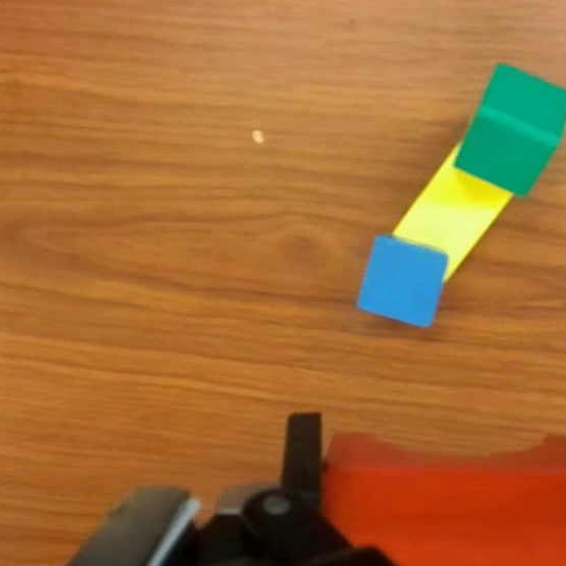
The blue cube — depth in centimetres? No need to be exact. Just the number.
28
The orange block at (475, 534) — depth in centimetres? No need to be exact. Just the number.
15
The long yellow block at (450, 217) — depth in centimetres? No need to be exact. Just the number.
31
